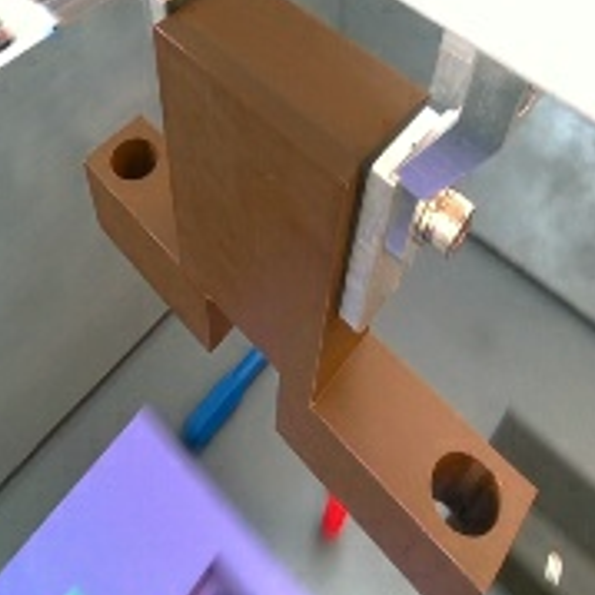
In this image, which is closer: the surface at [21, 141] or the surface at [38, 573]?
the surface at [38, 573]
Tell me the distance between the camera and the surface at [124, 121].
455mm
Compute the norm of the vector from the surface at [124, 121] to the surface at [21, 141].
91mm
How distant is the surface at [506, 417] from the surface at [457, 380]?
60mm
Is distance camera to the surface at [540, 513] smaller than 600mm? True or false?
true
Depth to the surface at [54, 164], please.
415mm
